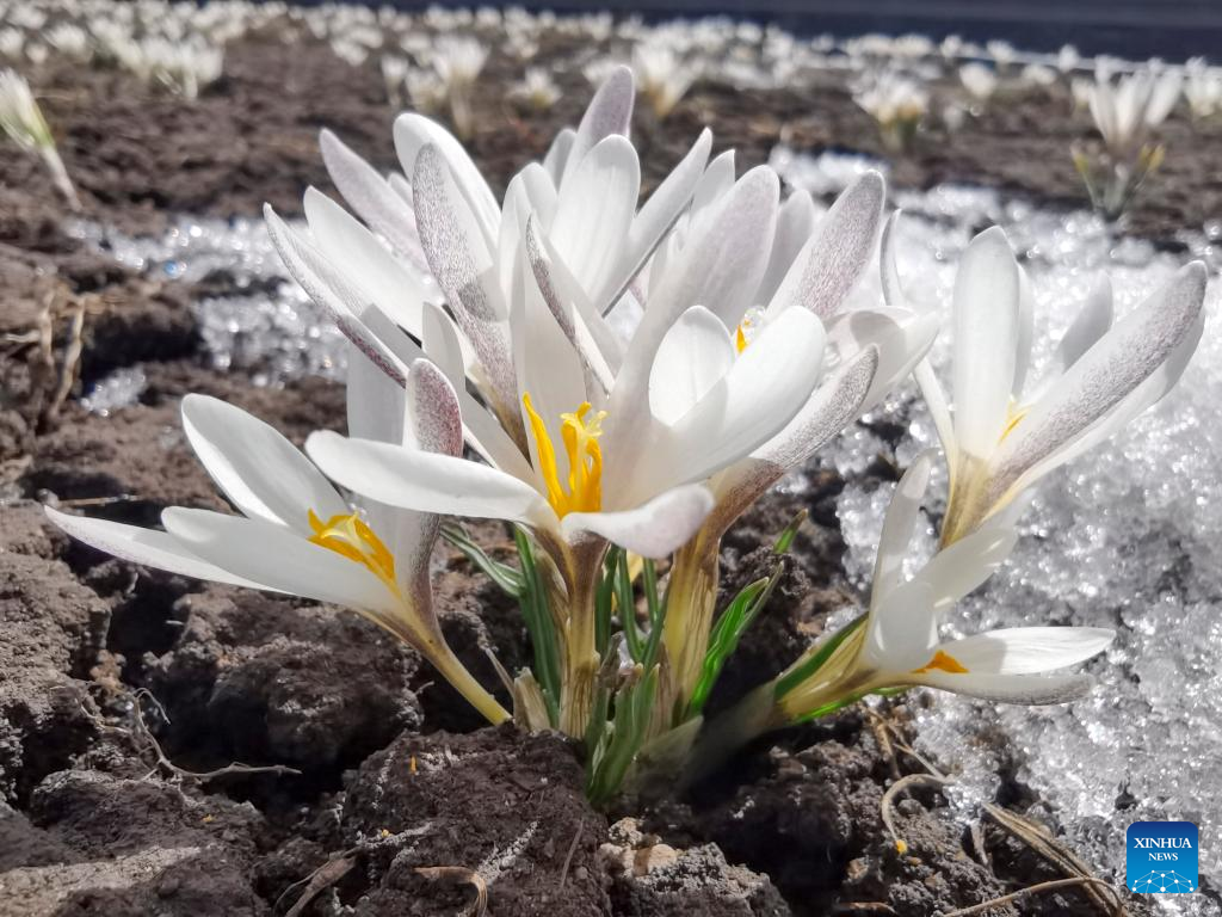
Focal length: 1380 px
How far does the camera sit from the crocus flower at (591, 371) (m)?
About 0.158m.
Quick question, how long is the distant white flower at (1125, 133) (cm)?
It's about 5.1cm long.
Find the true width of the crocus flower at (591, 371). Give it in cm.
Close to 5.6cm.
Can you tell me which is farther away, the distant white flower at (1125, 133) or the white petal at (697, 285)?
The distant white flower is further.
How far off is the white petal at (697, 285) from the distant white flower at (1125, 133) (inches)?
About 13.4in apart.
